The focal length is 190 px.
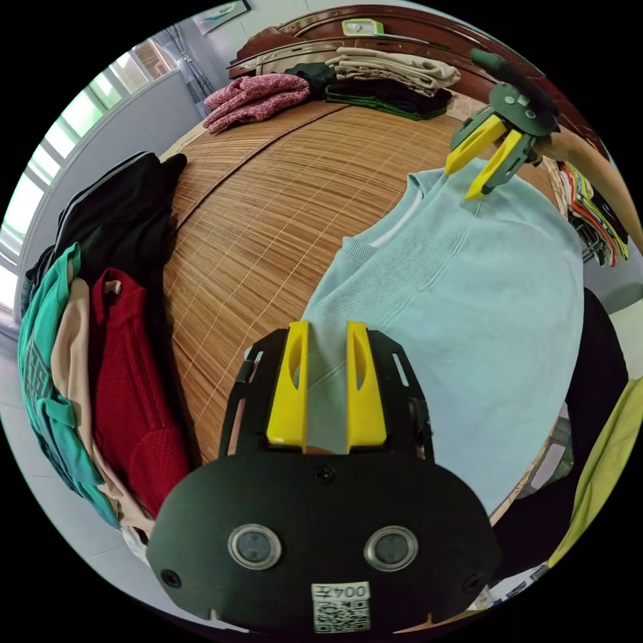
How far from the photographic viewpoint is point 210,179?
32.0 centimetres

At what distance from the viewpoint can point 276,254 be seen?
0.810 ft

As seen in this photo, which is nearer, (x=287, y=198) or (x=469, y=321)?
(x=469, y=321)

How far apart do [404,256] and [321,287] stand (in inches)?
4.11

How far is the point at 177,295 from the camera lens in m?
0.262

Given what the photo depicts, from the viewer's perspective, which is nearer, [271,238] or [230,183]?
[271,238]

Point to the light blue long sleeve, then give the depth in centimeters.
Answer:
[468, 301], 17.7 centimeters

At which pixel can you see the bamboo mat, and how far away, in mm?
(281, 201), 269 mm

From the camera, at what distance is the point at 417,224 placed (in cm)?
20.7

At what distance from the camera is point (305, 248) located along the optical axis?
243 millimetres

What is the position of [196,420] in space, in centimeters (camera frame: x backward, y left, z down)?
(-21.4, 18.0, 13.2)

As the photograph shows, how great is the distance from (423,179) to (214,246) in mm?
360

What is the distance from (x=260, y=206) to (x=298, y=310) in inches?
8.07

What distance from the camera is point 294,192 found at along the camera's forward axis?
0.884 feet

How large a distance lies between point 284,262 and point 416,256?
6.60 inches

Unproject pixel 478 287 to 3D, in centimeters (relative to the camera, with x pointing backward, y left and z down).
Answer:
(-17.6, -18.4, -4.8)

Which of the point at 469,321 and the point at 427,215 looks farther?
the point at 427,215

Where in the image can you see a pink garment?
(254,97)

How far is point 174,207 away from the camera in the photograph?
325 mm

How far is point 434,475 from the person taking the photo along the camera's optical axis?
4.3cm
